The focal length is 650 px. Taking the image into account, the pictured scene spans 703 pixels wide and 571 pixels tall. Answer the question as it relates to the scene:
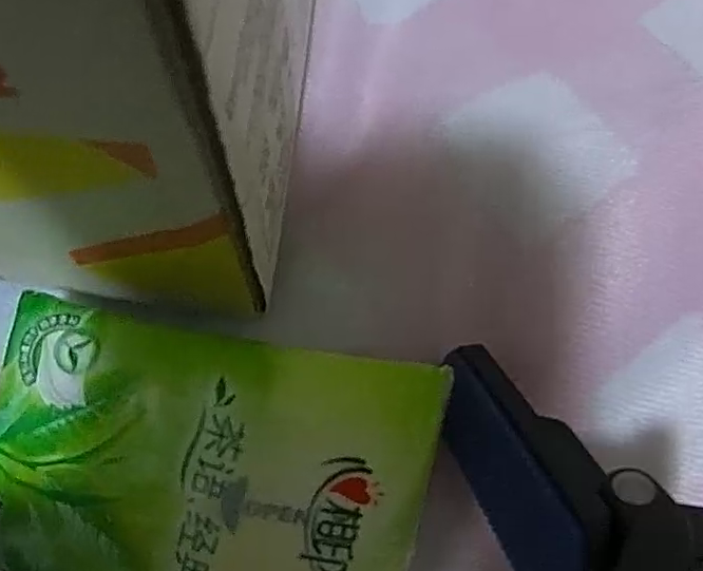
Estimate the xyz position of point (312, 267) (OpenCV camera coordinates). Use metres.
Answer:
(-0.008, -0.004, 0.134)

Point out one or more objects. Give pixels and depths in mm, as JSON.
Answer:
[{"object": "green tissue pack", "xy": [196, 473], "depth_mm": 94}, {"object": "Hello Kitty bedspread", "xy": [661, 103], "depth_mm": 149}]

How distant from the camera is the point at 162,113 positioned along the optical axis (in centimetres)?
5.8

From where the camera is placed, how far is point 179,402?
97 millimetres

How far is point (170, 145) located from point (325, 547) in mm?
63

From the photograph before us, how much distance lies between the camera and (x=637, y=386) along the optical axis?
130 mm

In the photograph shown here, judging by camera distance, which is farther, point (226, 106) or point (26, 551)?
point (26, 551)

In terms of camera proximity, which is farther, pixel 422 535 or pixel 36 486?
pixel 422 535

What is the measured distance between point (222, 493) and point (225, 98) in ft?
0.195

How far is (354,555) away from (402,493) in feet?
0.038

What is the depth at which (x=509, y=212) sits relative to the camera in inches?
5.45

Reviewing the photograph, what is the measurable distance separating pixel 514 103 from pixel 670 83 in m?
0.047

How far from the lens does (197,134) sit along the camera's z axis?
6.2 cm

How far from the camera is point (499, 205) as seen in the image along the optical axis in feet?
0.456

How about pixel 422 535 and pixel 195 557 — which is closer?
pixel 195 557

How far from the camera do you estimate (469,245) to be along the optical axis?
136 mm

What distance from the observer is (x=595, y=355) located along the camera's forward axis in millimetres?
131

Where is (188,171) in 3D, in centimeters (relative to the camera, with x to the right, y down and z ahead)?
(-1.8, -1.2, 6.9)
